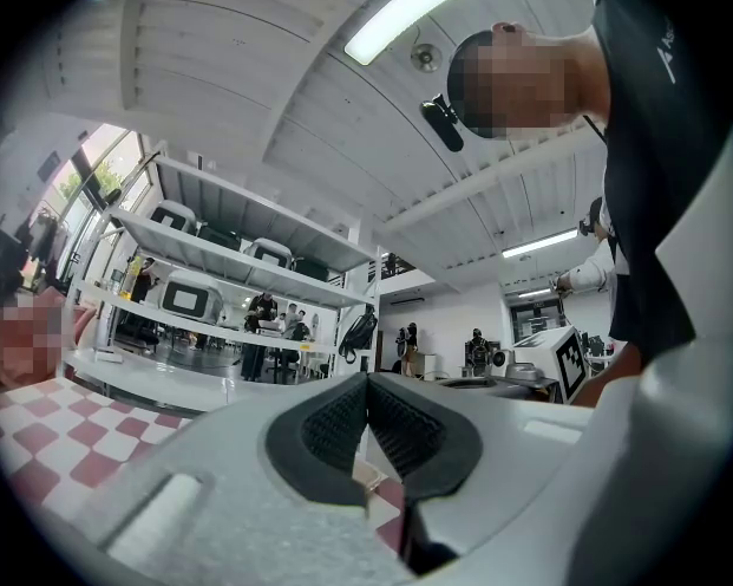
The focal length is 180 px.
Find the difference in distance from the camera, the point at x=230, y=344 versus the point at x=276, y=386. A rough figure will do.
approximately 452 cm
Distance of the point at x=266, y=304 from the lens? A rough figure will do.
approximately 300 cm
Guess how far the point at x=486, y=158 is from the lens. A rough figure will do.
approximately 153 cm
